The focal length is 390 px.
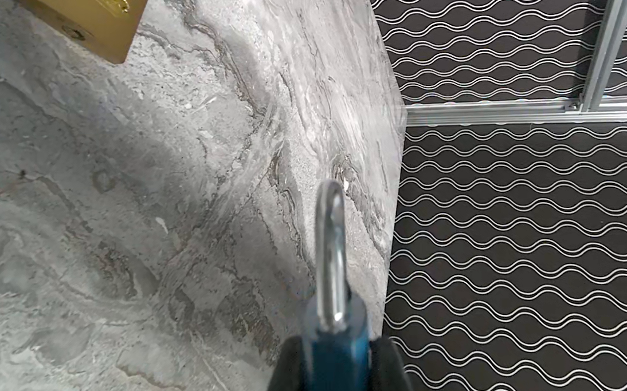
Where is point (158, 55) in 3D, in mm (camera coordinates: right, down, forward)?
(-101, -87, 252)

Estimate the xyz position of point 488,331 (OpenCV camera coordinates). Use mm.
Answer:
(324, 229, 719)

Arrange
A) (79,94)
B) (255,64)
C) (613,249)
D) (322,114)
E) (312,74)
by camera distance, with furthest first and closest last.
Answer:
1. (613,249)
2. (322,114)
3. (312,74)
4. (255,64)
5. (79,94)

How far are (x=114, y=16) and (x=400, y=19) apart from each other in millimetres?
605

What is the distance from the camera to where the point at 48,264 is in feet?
0.679

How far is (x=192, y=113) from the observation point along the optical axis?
283 mm

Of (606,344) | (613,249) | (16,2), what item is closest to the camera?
(16,2)

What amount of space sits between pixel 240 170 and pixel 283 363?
10.31 inches

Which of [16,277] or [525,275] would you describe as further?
[525,275]

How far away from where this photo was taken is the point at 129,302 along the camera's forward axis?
25.1 centimetres

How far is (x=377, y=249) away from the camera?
714mm

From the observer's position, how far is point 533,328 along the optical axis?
0.689 meters

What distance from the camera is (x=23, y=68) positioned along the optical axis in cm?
18.6

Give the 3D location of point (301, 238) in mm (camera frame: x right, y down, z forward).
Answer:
(-12, 42, 444)

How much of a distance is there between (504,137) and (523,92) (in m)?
0.102

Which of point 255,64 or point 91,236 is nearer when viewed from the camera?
point 91,236

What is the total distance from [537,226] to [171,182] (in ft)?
2.384

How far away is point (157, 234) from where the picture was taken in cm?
26.4

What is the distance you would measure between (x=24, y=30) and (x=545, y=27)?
0.755 meters

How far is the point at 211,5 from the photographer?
0.954ft

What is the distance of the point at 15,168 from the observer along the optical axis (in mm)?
188

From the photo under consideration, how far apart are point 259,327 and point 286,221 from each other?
9.6 cm
